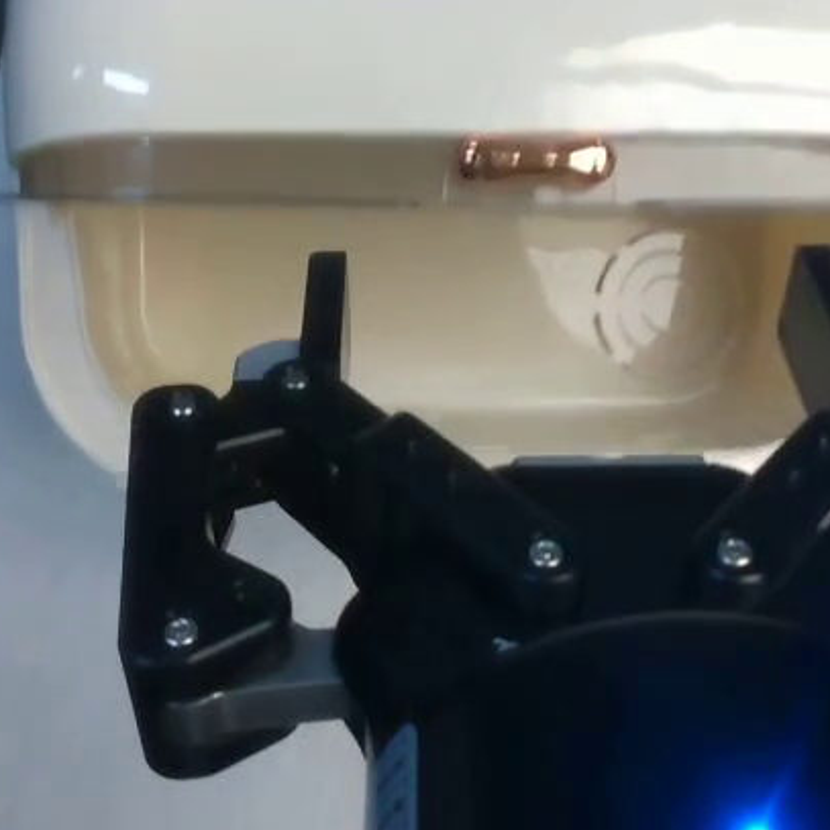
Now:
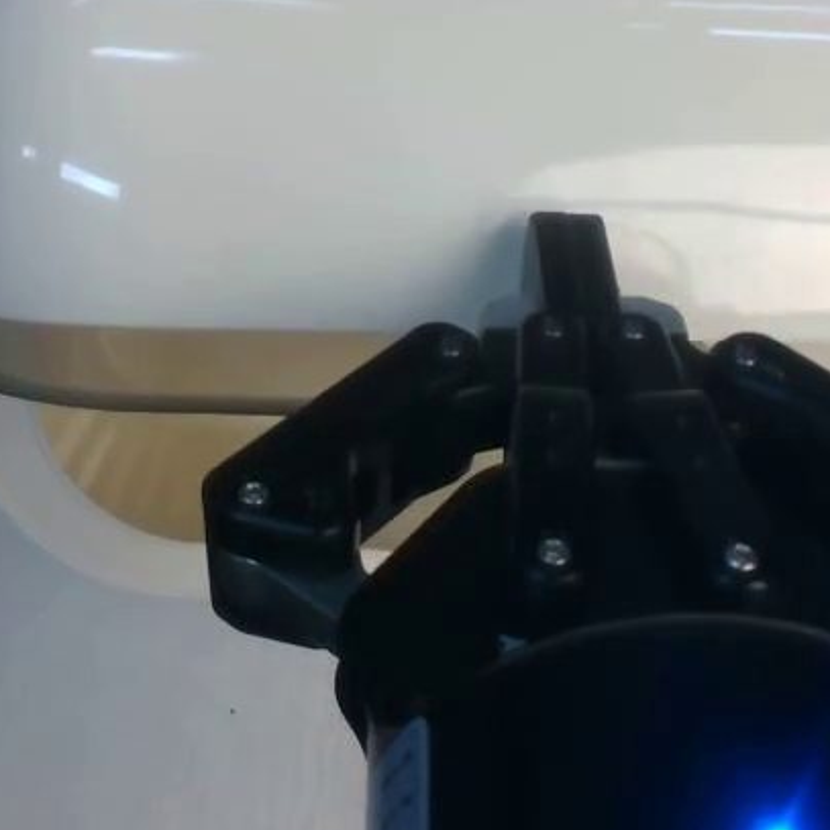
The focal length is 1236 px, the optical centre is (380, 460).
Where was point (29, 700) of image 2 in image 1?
[74, 682]
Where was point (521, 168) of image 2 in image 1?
[451, 5]
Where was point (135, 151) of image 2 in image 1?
[157, 3]
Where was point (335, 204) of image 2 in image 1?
[309, 40]
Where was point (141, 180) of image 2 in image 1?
[161, 25]
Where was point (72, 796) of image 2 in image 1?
[111, 779]
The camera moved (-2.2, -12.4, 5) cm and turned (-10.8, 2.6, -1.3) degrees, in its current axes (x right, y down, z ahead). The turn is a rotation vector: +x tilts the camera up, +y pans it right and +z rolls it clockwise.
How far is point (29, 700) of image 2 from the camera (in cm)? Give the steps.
Same point in image 1: (74, 682)
Lens distortion: small
Without the rotation = (74, 682) rotated by (10.8, -2.6, 1.3) degrees = (16, 440)
Shift in y = 440 - 700 = -260 px
Pixels from centre = 440 - 460 = -20 px
Depth = (focal length · move down - pixels from centre · move ahead) / shift = (1236 · (-12.4) - (-20) · 5) / (-260) = (-15326.4 - (-100)) / (-260) = -15226.4 / (-260) = 58.6 cm
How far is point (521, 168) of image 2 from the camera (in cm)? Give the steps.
Same point in image 1: (451, 5)
Lens distortion: small
Without the rotation = (451, 5) rotated by (10.8, -2.6, 1.3) degrees = (413, -280)
Shift in y = -280 - 168 = -448 px
Pixels from centre = -280 - 460 = -740 px
Depth = (focal length · move down - pixels from centre · move ahead) / shift = (1236 · (-12.4) - (-740) · 5) / (-448) = (-15326.4 - (-3700)) / (-448) = -11626.4 / (-448) = 26.0 cm
